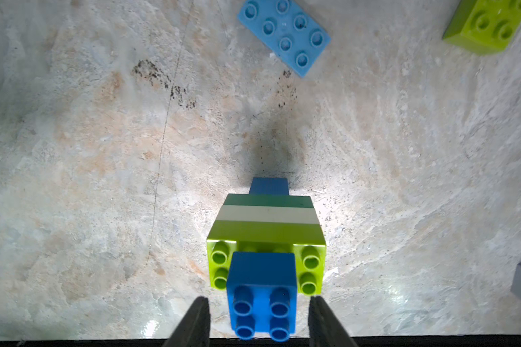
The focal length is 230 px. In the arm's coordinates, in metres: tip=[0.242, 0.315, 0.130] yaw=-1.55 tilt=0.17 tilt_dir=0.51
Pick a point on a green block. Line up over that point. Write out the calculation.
Green block: at (264, 225)
Spot straight below the gripper: (258, 297)
Error right in the picture: about 0.001 m
Error up in the picture: about 0.013 m
Picture right, in the arm's axes = (cos(yaw), sin(yaw)) = (cos(-1.55), sin(-1.55)) = (0.021, -1.000)
Picture up, in the arm's axes = (-sin(yaw), cos(yaw)) = (1.000, 0.021)
Move = error right * picture right + error up * picture up = 0.001 * (0.021, -1.000) + 0.013 * (1.000, 0.021) = (0.013, -0.001) m
New position = tip + move = (0.242, 0.315) + (0.013, -0.001) = (0.255, 0.314) m
Length of the move = sqrt(0.013^2 + (-0.001)^2) = 0.013 m
Lined up to begin with (within 0.02 m)? 0.013 < 0.02, so yes
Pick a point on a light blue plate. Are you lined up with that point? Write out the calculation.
Light blue plate: at (284, 26)
Spot straight below the gripper: (258, 297)
Error right in the picture: about 0.009 m
Error up in the picture: about 0.125 m
Picture right, in the arm's axes = (cos(yaw), sin(yaw)) = (cos(-1.55), sin(-1.55)) = (0.021, -1.000)
Picture up, in the arm's axes = (-sin(yaw), cos(yaw)) = (1.000, 0.021)
Move = error right * picture right + error up * picture up = 0.009 * (0.021, -1.000) + 0.125 * (1.000, 0.021) = (0.125, -0.006) m
New position = tip + move = (0.242, 0.315) + (0.125, -0.006) = (0.367, 0.309) m
Length of the move = sqrt(0.125^2 + (-0.006)^2) = 0.125 m
Lined up (within 0.02 m)? 0.125 >= 0.02, so no
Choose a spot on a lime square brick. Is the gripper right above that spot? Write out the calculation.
Lime square brick: at (489, 18)
Spot straight below the gripper: (258, 297)
Error right in the picture: about 0.141 m
Error up in the picture: about 0.126 m
Picture right, in the arm's axes = (cos(yaw), sin(yaw)) = (cos(-1.55), sin(-1.55)) = (0.021, -1.000)
Picture up, in the arm's axes = (-sin(yaw), cos(yaw)) = (1.000, 0.021)
Move = error right * picture right + error up * picture up = 0.141 * (0.021, -1.000) + 0.126 * (1.000, 0.021) = (0.129, -0.138) m
New position = tip + move = (0.242, 0.315) + (0.129, -0.138) = (0.371, 0.177) m
Length of the move = sqrt(0.129^2 + (-0.138)^2) = 0.189 m
Lined up (within 0.02 m)? 0.189 >= 0.02, so no
